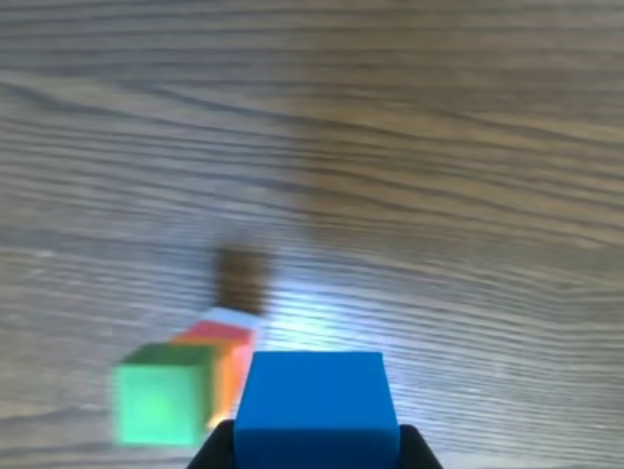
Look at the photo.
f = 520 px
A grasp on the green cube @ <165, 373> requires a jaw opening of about 0.031 m.
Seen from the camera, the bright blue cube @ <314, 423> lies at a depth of 0.088 m.
